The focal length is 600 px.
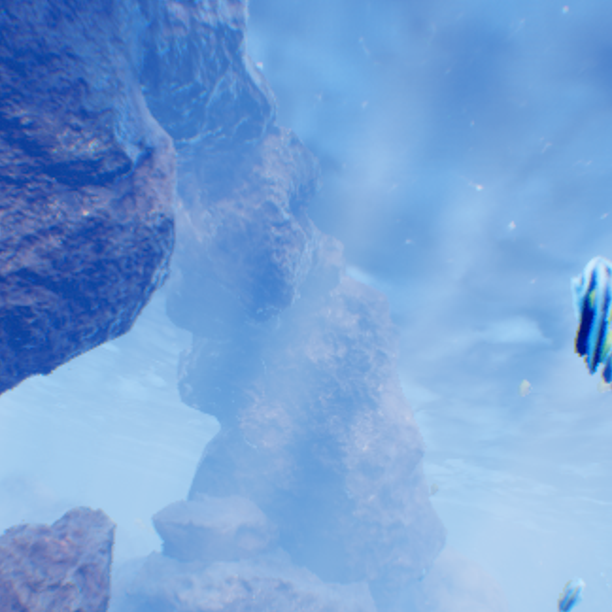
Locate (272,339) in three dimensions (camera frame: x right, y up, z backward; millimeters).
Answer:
(-1058, -1159, -19110)

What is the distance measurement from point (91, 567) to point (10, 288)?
376 centimetres

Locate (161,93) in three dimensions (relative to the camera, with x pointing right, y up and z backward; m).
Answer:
(-2.30, 3.25, -10.23)

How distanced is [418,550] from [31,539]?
1764cm

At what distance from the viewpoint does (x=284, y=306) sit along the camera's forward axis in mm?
15052

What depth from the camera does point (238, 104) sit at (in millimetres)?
12224

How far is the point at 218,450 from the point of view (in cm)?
1977

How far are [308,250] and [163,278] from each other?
24.6 ft

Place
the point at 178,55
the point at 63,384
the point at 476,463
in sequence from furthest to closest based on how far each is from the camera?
the point at 63,384
the point at 476,463
the point at 178,55

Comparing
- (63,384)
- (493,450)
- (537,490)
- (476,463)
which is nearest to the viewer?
(493,450)

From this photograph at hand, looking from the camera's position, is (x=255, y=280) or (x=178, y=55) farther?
(x=255, y=280)

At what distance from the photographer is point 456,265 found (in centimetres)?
1770

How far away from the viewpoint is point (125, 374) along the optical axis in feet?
122

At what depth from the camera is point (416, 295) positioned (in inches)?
779

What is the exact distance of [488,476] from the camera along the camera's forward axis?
128 ft

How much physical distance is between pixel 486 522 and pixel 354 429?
1718 inches

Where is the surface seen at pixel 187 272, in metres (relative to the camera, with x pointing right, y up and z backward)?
(-3.10, 0.74, -16.12)

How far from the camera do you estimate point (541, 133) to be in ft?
42.1

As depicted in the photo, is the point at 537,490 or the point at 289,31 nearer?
the point at 289,31

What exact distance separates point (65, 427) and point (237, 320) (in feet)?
173

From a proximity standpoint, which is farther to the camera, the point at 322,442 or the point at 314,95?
the point at 322,442

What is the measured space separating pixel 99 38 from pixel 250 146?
21.0 feet

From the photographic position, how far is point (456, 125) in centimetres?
1318
